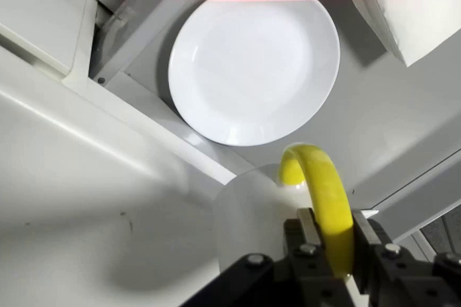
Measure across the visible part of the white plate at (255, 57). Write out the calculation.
Physical span ≈ 18.7 cm
Edge pixels: (168, 72), (336, 72)
Apparent span = 336 - 168 = 168 px
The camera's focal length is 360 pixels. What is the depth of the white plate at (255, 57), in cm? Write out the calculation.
Depth = focal length * physical span / apparent span = 360 * 18.7 / 168 = 40.1 cm
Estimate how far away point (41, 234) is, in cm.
23.0
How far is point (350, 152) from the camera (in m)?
0.546
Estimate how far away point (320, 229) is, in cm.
15.0
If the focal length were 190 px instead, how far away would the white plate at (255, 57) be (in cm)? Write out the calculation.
Depth = focal length * physical span / apparent span = 190 * 18.7 / 168 = 21.1 cm
